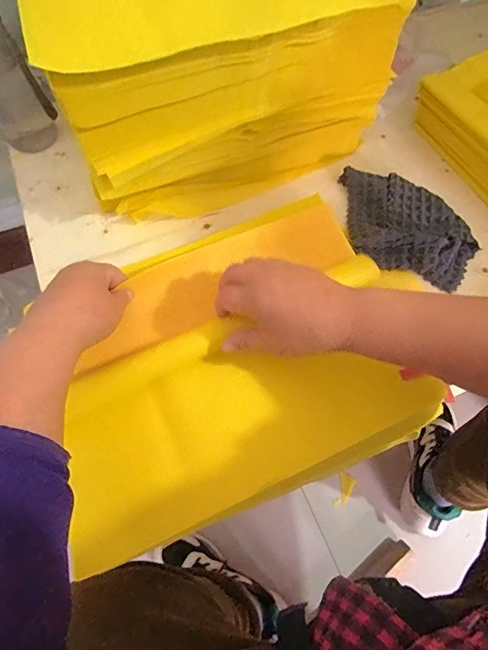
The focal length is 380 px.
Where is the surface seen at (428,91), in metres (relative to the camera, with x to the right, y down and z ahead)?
(0.250, -0.316, 0.520)

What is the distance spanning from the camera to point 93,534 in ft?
1.030

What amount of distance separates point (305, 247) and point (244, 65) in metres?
0.186

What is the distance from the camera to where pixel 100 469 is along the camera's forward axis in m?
0.338

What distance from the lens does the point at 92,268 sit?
0.330 meters

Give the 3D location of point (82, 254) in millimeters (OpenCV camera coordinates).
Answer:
(-204, -89, 485)

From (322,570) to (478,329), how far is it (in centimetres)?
62.5

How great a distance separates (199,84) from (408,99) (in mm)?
368

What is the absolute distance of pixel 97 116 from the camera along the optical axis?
1.177 ft

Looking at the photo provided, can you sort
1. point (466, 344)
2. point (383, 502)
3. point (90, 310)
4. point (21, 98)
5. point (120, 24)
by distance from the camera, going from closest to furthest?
point (466, 344), point (90, 310), point (120, 24), point (21, 98), point (383, 502)

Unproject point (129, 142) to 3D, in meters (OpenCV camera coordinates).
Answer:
(-0.118, -0.188, 0.395)

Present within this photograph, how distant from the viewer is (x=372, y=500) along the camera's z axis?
74.7cm

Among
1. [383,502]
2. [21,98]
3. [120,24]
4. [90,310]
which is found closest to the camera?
[90,310]

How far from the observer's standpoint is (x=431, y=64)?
0.575 metres

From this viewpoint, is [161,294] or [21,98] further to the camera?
[21,98]

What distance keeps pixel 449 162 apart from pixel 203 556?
734mm

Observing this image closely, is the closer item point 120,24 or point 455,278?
point 120,24

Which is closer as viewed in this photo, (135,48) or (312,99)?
(135,48)

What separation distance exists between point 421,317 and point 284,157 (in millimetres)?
339

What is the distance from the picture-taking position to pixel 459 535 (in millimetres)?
723

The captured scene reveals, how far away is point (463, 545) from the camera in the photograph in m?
0.713

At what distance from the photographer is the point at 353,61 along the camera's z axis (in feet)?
1.350

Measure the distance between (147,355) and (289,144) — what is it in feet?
1.076
